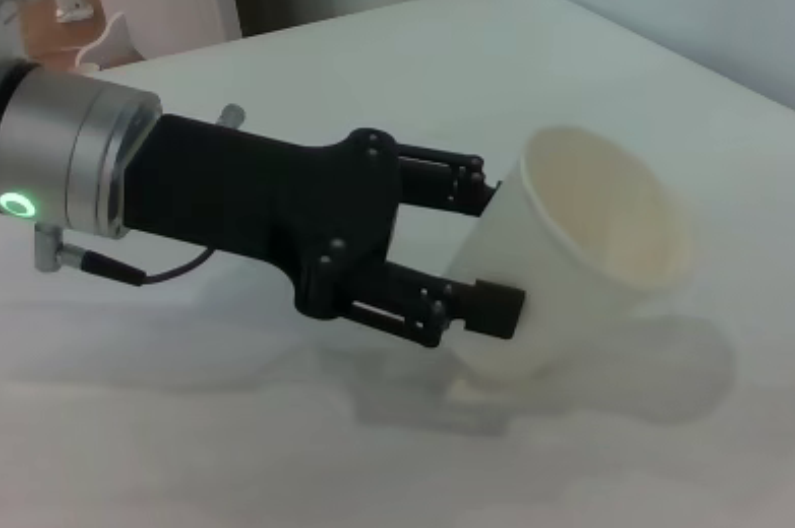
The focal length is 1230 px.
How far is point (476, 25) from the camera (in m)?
0.869
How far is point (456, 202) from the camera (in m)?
0.482
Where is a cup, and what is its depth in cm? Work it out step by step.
Position in the image: (606, 212)
Edge pixels: (498, 191), (605, 330)
Span in pixels = sqrt((605 - 498)**2 + (330 - 191)**2) = 175 px
Real span ~ 6.2 cm
Depth = focal length * real span / span in pixels = 1230 * 6.2 / 175 = 43.6 cm
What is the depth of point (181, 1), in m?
2.090
